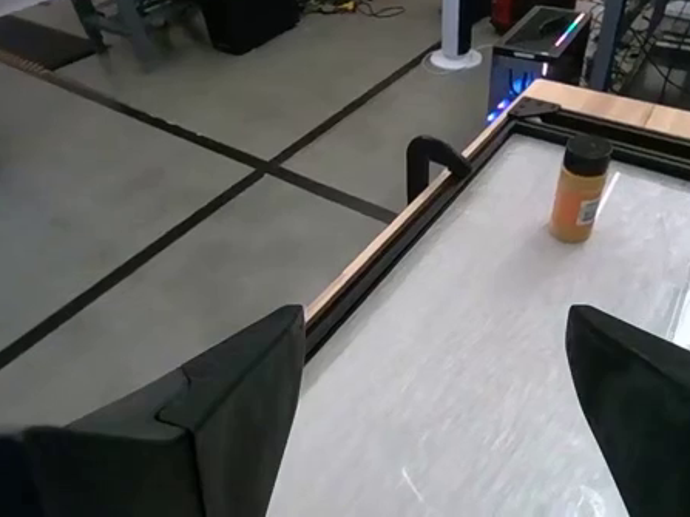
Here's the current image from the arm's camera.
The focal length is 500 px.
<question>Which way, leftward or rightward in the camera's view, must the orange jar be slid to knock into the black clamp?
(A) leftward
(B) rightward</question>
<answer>(A) leftward</answer>
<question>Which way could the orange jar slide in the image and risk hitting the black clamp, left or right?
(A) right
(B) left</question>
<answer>(B) left</answer>
